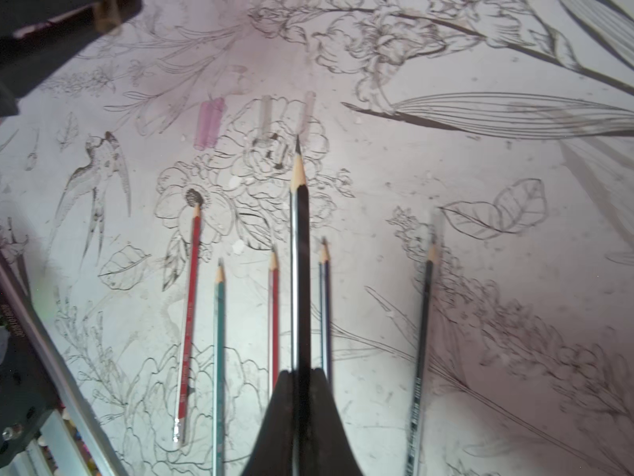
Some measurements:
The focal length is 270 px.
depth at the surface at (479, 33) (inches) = 9
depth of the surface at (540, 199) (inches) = 8
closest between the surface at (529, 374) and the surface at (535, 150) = surface at (529, 374)
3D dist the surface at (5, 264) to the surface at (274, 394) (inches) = 15
